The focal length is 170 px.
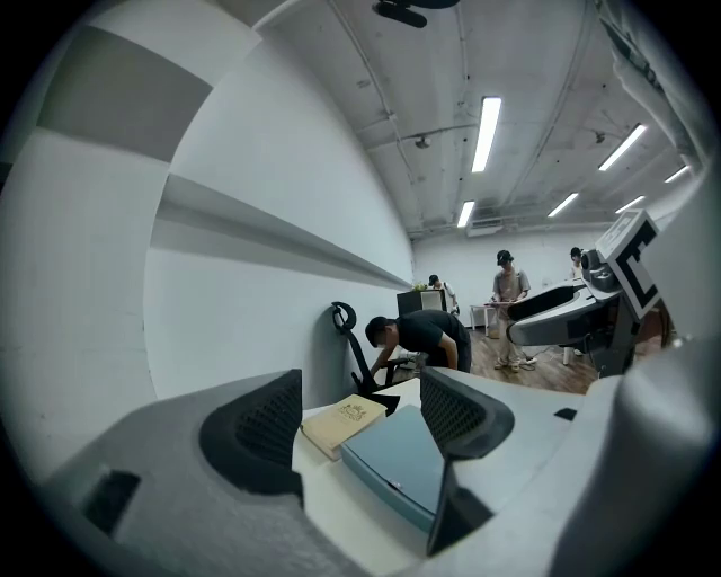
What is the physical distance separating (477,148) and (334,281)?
8.054ft

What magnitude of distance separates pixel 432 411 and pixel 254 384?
0.283ft

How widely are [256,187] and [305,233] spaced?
31.4 centimetres

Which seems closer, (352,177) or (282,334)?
(282,334)

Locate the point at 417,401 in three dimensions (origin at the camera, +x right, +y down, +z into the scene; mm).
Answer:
(209, 427, 533)

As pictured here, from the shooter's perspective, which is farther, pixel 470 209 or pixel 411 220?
pixel 411 220

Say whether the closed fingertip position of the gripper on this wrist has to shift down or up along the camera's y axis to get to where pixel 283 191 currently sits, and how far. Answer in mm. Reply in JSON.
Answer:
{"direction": "up", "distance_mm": 445}

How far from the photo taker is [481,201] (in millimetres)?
3755

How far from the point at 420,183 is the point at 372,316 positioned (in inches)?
116.98

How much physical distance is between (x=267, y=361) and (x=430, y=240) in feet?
19.767

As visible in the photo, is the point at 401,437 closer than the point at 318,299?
Yes

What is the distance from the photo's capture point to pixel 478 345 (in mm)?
3218

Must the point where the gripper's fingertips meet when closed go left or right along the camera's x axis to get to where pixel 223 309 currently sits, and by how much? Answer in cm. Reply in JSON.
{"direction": "left", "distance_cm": 48.5}

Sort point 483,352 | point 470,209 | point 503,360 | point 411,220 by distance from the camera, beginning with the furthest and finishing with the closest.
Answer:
point 411,220 > point 470,209 > point 483,352 > point 503,360

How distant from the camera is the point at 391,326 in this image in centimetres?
118.8

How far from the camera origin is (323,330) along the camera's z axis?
1035mm

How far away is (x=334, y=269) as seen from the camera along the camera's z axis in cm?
124.0

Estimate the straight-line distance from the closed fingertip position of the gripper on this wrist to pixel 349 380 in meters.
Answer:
1.339

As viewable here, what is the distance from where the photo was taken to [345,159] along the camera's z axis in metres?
1.279

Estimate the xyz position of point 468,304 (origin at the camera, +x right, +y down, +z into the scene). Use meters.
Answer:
(3.455, 0.624, 4.893)

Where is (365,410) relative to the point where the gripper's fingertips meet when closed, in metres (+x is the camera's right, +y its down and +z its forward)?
(0.008, 0.334, 0.343)

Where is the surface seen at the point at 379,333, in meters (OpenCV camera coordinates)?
(0.138, 0.352, 1.221)

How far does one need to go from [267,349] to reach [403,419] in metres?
0.583

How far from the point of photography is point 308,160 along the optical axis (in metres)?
0.788

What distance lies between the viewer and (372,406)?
474mm

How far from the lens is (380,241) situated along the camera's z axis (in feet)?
6.465

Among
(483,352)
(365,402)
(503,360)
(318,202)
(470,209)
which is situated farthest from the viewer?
(470,209)
